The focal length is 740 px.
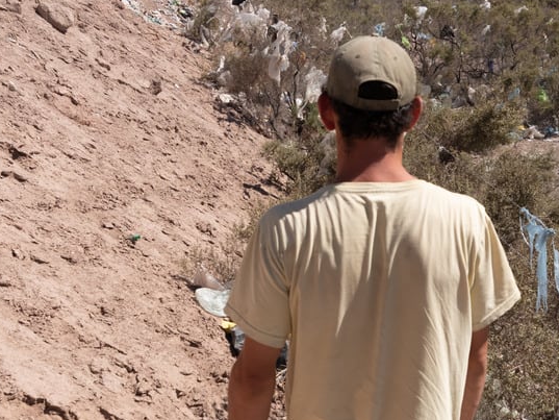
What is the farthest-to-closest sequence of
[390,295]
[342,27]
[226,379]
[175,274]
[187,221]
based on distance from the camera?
[342,27]
[187,221]
[175,274]
[226,379]
[390,295]

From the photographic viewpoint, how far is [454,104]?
1138 cm

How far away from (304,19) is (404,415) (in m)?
9.98

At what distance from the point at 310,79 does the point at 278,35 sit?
3.52 ft

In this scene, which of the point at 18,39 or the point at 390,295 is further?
the point at 18,39

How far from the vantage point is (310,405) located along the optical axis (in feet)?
4.61

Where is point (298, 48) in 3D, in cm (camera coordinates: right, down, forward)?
(24, -193, 889)

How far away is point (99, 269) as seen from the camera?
3.98 metres

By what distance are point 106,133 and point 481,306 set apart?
4646 millimetres

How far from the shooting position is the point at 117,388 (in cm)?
316

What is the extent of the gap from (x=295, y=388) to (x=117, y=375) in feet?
6.46

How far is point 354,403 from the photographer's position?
4.51ft

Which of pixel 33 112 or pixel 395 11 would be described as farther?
pixel 395 11

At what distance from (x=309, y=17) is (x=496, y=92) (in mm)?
2951

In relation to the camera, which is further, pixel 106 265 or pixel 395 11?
pixel 395 11

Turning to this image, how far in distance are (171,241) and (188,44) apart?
518 centimetres

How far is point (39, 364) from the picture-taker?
304 cm

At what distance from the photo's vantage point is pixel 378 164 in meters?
1.37

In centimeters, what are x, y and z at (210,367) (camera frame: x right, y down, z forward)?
(-33, 77, 365)

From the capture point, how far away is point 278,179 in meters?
6.67

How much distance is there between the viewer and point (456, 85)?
11.8 m

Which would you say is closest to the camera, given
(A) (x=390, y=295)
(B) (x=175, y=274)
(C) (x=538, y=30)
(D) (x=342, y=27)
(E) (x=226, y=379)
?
(A) (x=390, y=295)

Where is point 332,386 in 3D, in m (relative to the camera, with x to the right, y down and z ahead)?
(0.10, 0.33, 1.37)
